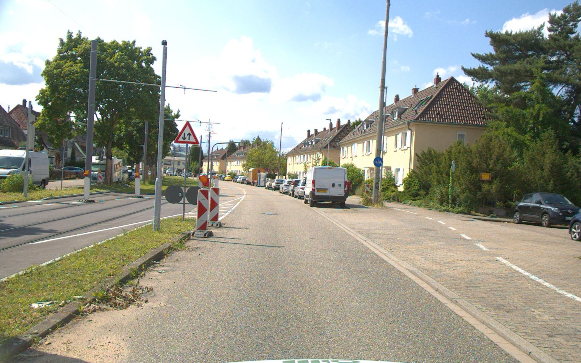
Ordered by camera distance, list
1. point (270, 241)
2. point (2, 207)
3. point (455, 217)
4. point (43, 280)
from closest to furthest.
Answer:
point (43, 280), point (270, 241), point (2, 207), point (455, 217)

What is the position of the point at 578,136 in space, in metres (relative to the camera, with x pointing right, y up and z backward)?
(20.51, 2.89, -35.38)

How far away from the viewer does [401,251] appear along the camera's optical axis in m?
10.9

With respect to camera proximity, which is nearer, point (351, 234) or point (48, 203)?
point (351, 234)

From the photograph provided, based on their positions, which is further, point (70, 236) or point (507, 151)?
point (507, 151)

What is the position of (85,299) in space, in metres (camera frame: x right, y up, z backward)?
(-2.43, -1.34, -5.65)

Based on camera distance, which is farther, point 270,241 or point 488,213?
point 488,213

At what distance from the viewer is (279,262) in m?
8.98

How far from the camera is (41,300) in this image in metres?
5.65

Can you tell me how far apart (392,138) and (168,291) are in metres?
39.3

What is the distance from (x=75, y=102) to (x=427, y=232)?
33.7 m

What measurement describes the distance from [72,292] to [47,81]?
38.5 metres

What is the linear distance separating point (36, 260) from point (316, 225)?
9442 millimetres

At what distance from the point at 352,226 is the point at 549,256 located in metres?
7.06

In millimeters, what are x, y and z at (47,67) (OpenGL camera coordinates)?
(-19959, 8570, -39406)

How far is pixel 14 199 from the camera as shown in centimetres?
2222

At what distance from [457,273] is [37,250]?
8149 mm

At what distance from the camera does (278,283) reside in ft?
23.7

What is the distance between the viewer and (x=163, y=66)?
1242 cm

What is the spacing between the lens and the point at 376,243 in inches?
480

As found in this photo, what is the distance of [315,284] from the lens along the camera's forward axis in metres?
7.20

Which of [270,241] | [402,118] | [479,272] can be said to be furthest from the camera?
[402,118]

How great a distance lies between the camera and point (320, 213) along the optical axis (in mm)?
22865
